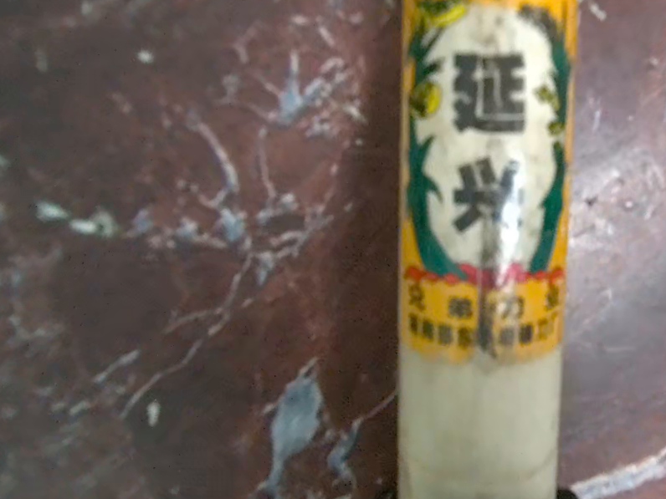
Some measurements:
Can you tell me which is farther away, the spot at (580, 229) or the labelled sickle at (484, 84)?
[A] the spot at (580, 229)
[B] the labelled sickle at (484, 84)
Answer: [A]
